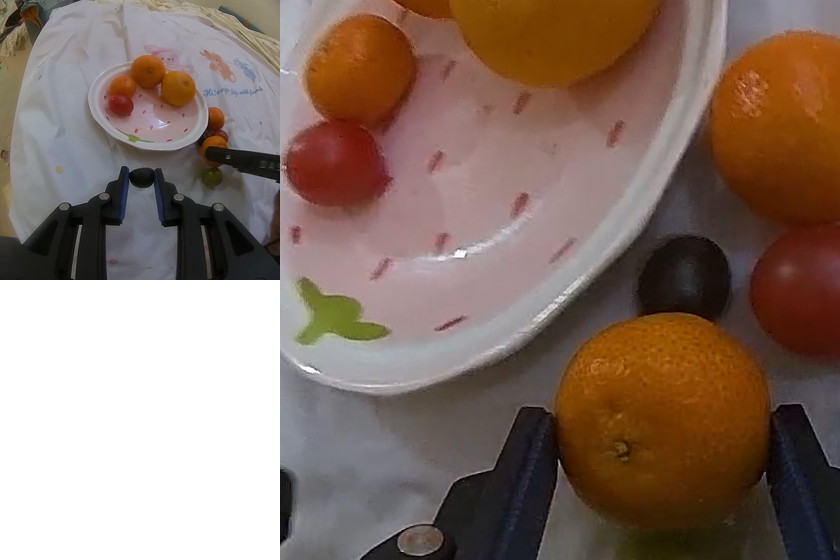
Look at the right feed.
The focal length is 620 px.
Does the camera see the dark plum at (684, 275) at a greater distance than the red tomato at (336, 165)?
nope
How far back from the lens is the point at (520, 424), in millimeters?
116 millimeters
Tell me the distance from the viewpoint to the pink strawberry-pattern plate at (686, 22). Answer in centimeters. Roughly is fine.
14 centimeters
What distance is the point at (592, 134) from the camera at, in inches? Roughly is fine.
7 inches
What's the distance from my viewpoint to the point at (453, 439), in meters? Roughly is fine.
0.18 meters
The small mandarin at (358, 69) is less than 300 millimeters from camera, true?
yep
